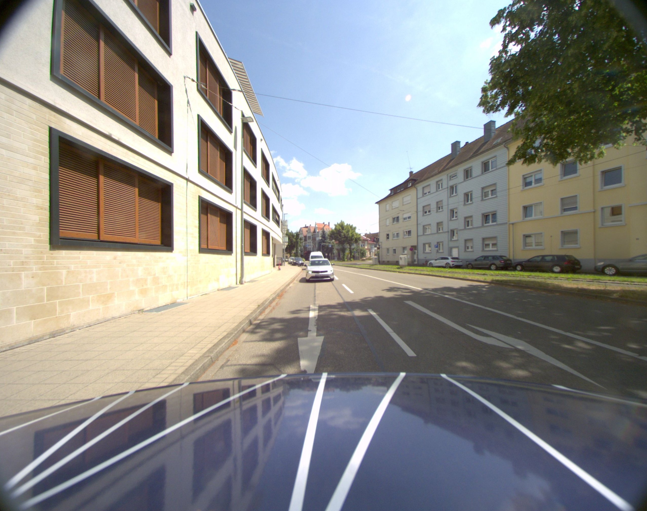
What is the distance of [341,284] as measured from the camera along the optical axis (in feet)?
42.9

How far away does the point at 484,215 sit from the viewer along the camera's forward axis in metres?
27.4

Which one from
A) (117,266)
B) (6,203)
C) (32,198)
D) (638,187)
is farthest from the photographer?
(638,187)

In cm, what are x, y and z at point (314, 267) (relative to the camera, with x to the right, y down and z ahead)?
(-60, 79, 1471)

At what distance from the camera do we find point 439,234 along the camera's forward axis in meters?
34.1

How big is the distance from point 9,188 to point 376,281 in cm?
1332

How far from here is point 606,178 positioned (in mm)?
19407

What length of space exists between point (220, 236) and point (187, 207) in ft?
9.75

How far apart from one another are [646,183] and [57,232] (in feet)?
98.9

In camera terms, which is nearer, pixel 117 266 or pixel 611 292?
pixel 117 266

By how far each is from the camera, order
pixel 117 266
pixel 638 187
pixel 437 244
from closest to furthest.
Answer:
pixel 117 266, pixel 638 187, pixel 437 244

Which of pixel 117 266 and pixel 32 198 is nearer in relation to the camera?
pixel 32 198

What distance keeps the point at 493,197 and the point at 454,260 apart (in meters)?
8.43

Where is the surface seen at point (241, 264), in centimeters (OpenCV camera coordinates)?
(-418, 47, 1183)

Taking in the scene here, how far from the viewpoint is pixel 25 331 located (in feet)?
12.4

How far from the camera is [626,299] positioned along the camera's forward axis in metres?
6.29

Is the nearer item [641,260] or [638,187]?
[641,260]

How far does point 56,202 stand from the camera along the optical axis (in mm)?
4387

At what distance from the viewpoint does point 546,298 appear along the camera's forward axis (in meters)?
7.44

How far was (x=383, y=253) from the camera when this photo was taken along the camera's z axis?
49172mm

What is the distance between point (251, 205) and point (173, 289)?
31.4 ft

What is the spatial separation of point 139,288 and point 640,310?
12576 mm

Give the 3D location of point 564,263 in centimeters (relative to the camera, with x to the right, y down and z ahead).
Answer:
(1778, 61, 1684)
